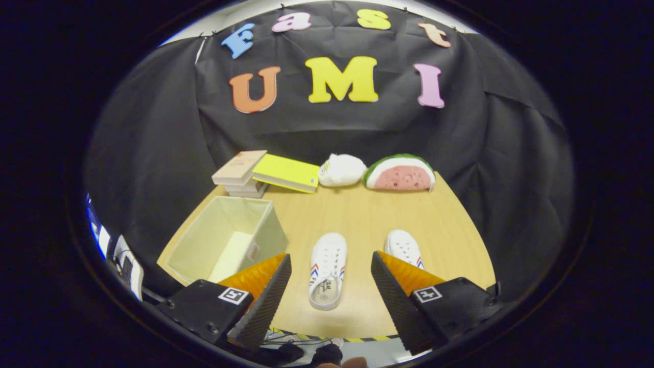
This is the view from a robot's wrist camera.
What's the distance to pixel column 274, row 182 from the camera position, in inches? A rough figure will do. 24
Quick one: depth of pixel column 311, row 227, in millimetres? 485
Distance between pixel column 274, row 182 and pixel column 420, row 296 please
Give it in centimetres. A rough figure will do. 62
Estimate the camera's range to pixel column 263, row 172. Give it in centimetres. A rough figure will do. 59
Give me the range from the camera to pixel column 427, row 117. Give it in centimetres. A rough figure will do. 70
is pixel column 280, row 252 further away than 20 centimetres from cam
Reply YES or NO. YES
